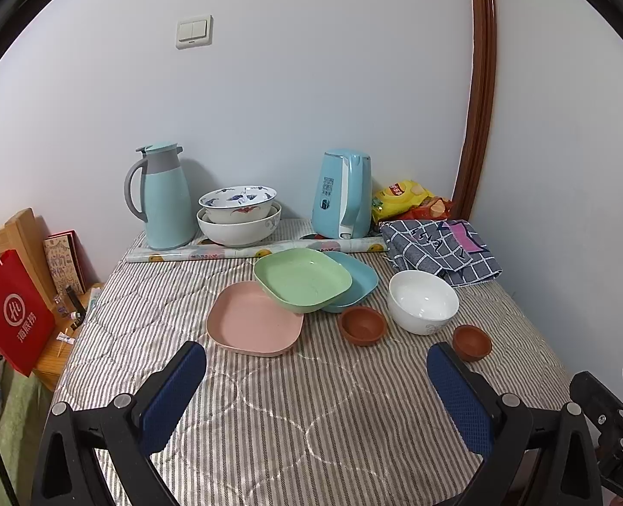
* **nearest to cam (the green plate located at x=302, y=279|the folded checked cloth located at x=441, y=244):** The green plate
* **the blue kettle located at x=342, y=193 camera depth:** 55.5 cm
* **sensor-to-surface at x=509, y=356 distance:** 33.7 cm
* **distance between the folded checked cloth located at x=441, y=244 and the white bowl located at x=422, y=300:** 19.1 cm
